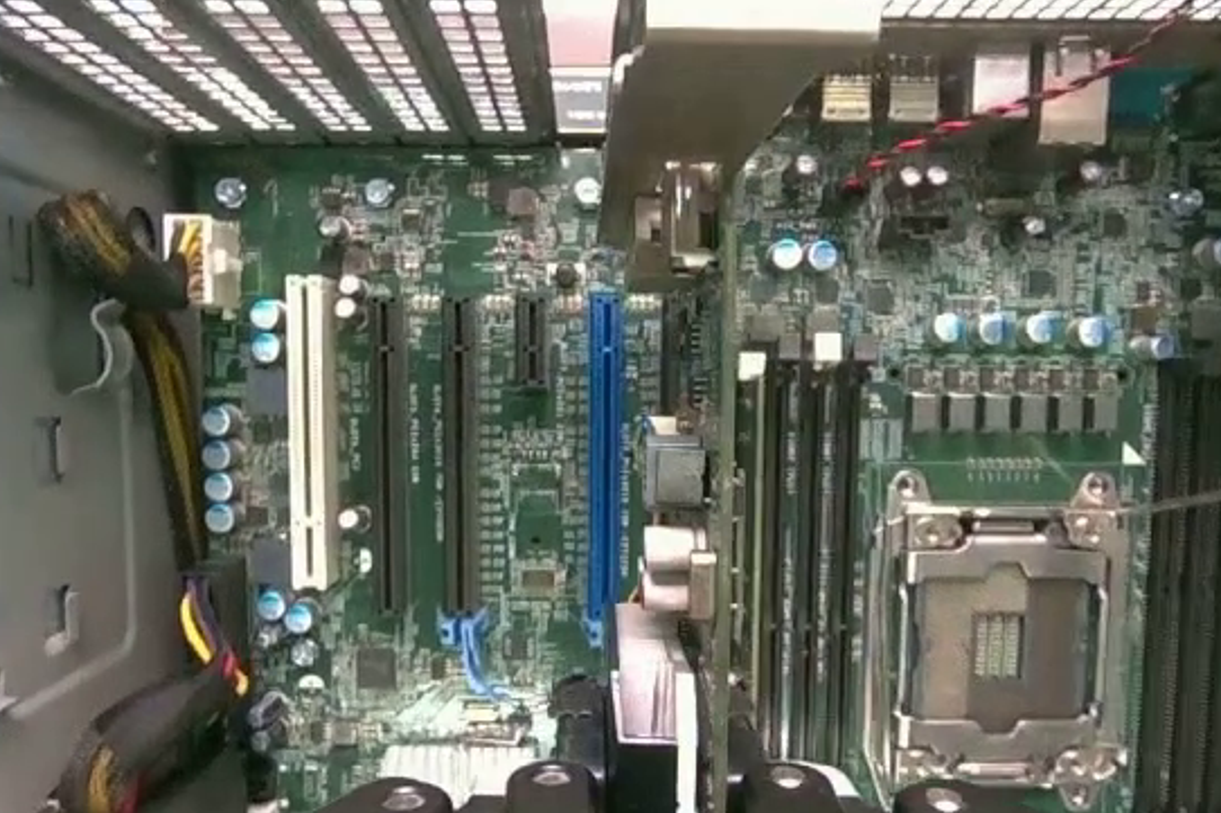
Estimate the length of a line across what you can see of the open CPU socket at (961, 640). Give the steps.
Actual size ≈ 7.7 cm
Endpoints: (866, 639), (1122, 642)
Size in the image = sqrt((1122 - 866)^2 + (642 - 639)^2) = 256 px
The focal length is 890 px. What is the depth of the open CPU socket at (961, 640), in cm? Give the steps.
Depth = focal length * actual size / size in the image = 890 * 7.7 / 256 = 26.8 cm
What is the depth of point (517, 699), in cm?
25.9
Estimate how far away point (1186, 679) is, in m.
0.260
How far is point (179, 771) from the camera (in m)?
0.212
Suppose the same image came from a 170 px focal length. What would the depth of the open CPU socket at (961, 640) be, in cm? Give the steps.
Depth = focal length * actual size / size in the image = 170 * 7.7 / 256 = 5.1 cm
